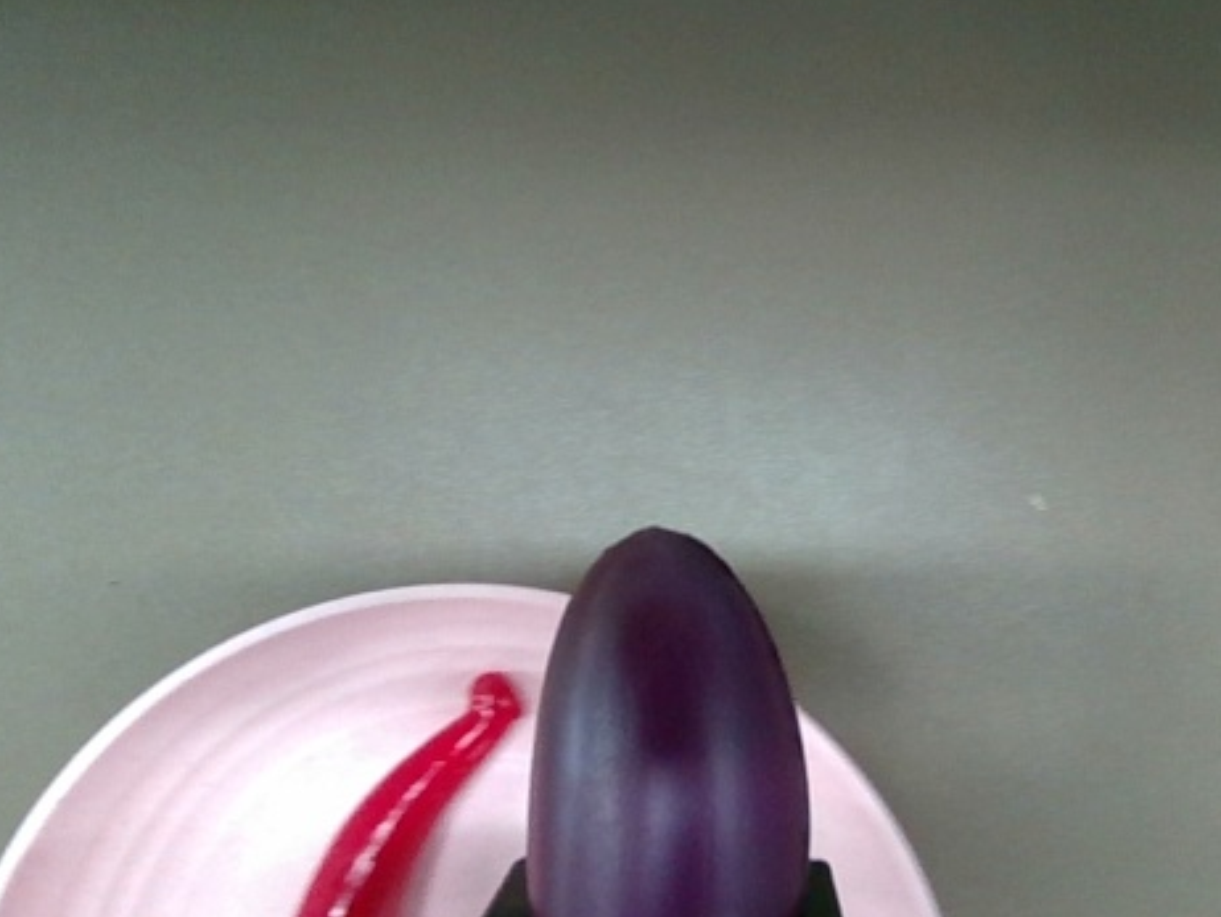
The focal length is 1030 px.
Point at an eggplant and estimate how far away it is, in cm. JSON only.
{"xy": [667, 770], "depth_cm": 11.9}
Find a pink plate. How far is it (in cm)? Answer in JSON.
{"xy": [138, 899], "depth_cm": 20.7}
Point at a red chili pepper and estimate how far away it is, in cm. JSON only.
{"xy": [350, 907], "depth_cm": 20.5}
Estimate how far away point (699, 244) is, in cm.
23.1
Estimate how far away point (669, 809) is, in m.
0.12
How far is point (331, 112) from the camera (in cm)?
22.8
